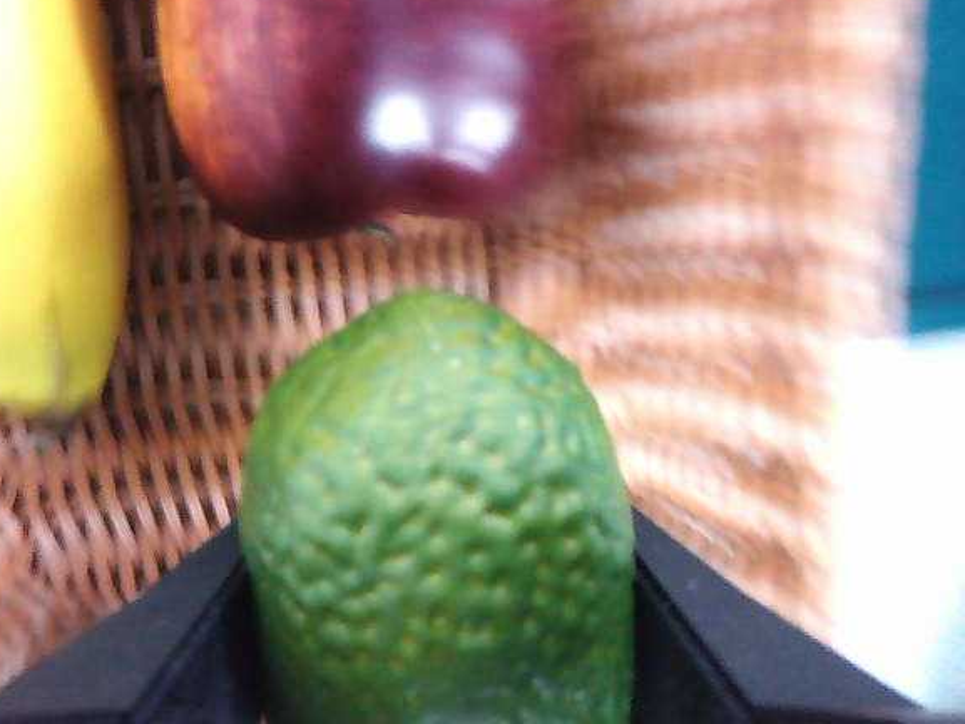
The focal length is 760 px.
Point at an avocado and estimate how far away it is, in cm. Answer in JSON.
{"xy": [430, 457], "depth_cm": 7.6}
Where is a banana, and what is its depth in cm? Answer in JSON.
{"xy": [4, 173], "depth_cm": 11.3}
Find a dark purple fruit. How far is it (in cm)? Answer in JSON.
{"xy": [382, 74], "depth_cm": 10.1}
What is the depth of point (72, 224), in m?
0.121
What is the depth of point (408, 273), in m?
0.167
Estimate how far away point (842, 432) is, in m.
0.133
